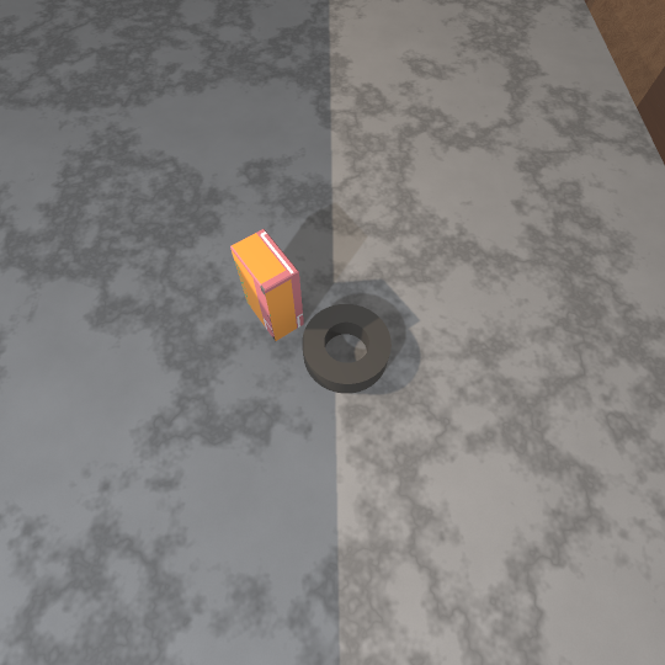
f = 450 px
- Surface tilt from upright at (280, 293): 0°
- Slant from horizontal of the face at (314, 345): 0°
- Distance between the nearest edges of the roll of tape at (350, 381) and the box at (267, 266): 8 mm
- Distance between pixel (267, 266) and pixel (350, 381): 93 mm
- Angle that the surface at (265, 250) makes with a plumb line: 90°
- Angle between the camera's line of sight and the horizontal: 63°
